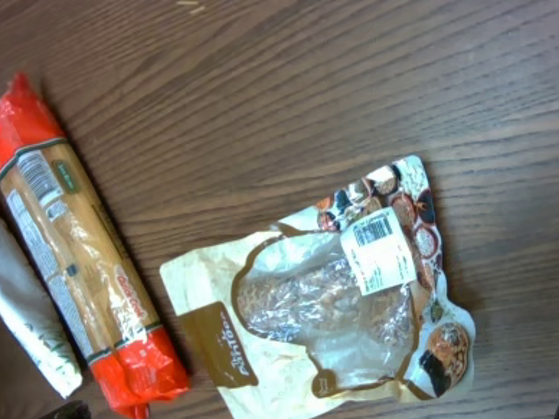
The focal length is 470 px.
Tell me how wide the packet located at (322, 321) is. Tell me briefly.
Side to side, the width of the packet located at (322, 321) is about 0.134m.
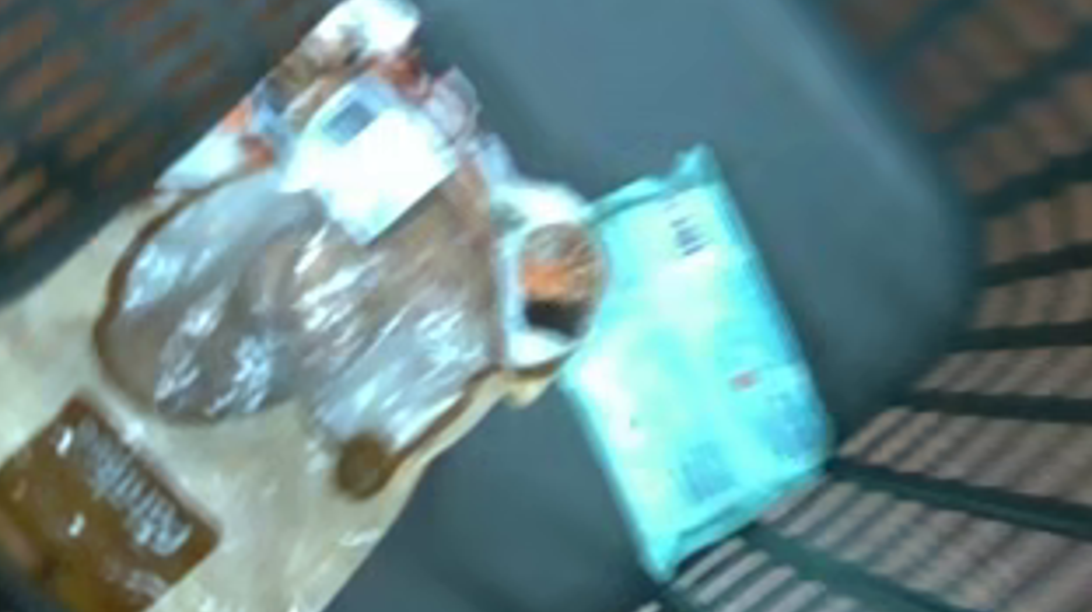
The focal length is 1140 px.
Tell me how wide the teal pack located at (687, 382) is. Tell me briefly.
Side to side, the width of the teal pack located at (687, 382) is about 0.077m.
